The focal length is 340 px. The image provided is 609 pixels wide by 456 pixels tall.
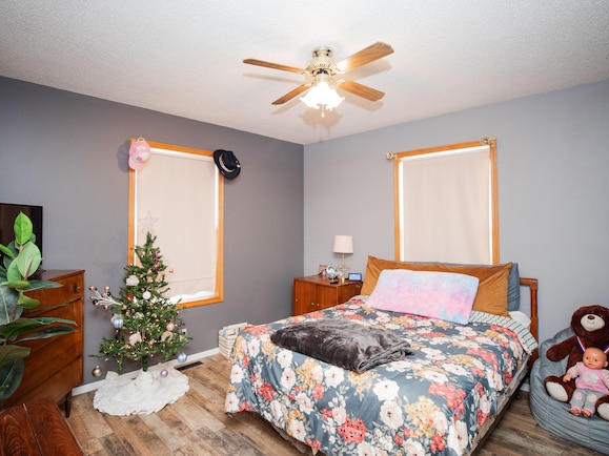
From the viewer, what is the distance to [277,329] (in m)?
2.58

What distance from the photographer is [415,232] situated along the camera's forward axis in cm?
387

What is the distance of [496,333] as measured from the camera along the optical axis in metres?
2.54

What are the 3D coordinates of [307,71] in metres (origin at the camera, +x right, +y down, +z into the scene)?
(0.02, -0.99, 2.17)

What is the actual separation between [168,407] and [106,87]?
273 centimetres

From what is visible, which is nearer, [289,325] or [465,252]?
[289,325]

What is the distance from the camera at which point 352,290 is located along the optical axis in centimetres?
407

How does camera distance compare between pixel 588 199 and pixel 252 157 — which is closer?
pixel 588 199

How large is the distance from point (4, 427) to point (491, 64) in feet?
10.9

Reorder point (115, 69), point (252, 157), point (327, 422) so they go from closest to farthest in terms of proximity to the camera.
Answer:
point (327, 422) → point (115, 69) → point (252, 157)

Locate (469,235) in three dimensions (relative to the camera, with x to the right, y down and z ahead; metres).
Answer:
(1.67, 0.08, 3.52)

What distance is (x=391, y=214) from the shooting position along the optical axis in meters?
4.06

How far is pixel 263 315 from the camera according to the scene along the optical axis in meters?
4.43

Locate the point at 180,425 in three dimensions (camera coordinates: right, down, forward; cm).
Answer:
(-92, 146, 250)

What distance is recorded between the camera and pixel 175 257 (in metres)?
3.64

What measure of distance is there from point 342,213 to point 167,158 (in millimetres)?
2244

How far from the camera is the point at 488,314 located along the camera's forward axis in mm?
2906

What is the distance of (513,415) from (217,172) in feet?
11.9

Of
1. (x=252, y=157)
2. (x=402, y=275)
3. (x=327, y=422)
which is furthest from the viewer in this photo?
(x=252, y=157)

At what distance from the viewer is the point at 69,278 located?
8.10ft

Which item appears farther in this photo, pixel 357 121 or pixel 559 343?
pixel 357 121

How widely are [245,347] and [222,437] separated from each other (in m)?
0.62

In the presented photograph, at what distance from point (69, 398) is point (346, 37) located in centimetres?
335
